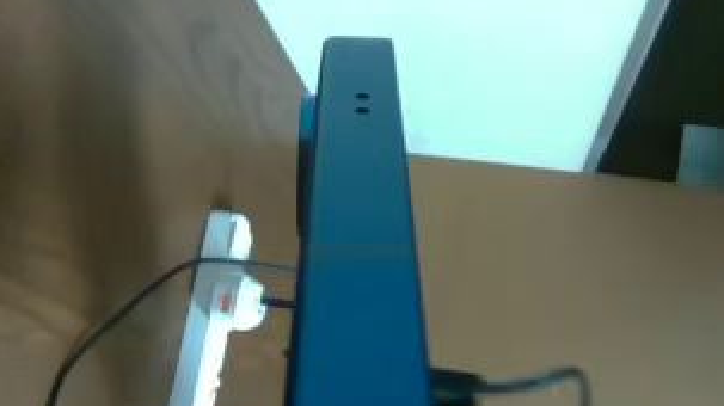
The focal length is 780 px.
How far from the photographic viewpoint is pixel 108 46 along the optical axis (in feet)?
1.71

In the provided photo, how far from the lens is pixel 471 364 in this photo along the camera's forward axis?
3.427 feet

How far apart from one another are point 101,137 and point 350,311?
18.62 inches

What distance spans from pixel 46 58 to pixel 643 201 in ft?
2.75

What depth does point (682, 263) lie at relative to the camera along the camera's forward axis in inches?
40.55

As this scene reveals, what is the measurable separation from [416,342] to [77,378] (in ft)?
1.64

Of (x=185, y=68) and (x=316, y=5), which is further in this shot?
(x=316, y=5)

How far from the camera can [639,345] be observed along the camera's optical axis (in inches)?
39.79

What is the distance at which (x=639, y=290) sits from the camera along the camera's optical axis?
103.1 centimetres

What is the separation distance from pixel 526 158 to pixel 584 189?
9.0cm

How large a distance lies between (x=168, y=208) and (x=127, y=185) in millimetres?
73

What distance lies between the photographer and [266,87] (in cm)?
84.1

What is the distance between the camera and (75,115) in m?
0.49

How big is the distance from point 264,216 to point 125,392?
32.5 cm

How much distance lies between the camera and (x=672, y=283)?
102.5 cm

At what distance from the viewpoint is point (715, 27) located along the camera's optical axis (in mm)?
1078

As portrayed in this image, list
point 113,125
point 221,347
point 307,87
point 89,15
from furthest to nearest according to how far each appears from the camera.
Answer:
1. point 307,87
2. point 221,347
3. point 113,125
4. point 89,15

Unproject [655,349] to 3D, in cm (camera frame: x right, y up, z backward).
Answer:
(38.0, -19.1, -100.4)

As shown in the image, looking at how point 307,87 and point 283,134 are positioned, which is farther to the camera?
point 307,87

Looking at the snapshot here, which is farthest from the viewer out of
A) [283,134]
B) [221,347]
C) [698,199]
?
[698,199]

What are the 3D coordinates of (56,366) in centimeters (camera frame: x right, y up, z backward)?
(-20.3, -10.8, -50.1)

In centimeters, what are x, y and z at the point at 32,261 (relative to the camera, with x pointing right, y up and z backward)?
(-20.0, -3.6, -46.2)

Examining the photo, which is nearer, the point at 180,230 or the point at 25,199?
the point at 25,199
